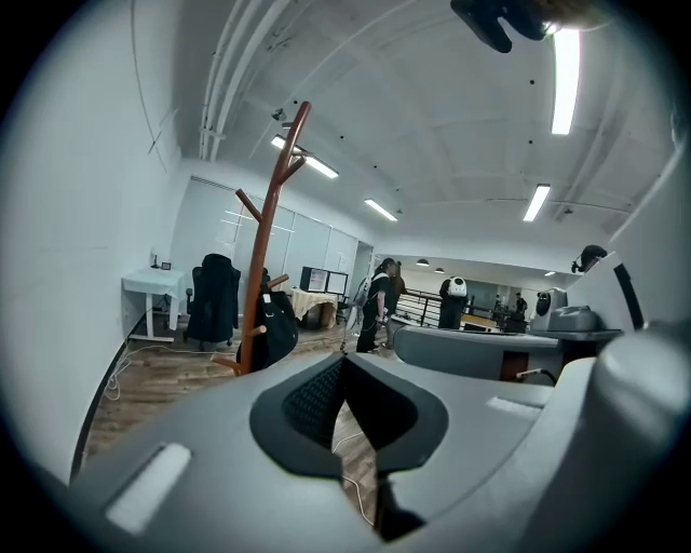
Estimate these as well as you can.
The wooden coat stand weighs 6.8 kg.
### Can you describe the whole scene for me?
This is an indoor office or workshop space with white walls, a wood-look floor and long ceiling lights. A brown wooden coat stand rises near the front, with a white desk and a chair behind it to the left. Several people are standing further back, and grey machine parts fill the foreground.

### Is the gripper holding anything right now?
No, nothing.

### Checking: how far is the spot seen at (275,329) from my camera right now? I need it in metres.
about 0.35 m

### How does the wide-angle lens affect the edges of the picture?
They are curved, with dark corners.

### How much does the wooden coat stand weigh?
The wooden coat stand weighs 6.8 kg.

